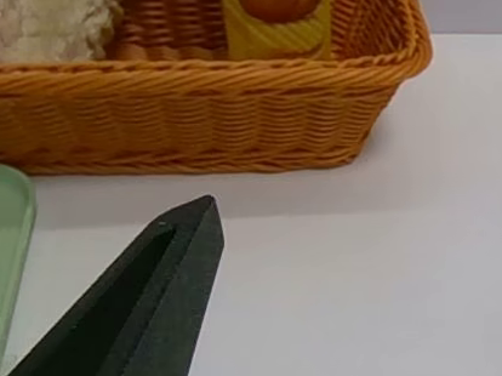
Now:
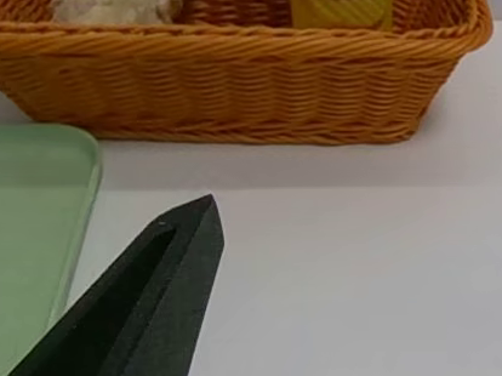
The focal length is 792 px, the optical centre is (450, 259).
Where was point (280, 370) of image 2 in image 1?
out of view
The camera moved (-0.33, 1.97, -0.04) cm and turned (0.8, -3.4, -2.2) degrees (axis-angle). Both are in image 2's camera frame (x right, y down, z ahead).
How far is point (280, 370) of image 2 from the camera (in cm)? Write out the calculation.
Match in image 1: out of view, so can't triangulate
Estimated depth ≈ 35.4 cm
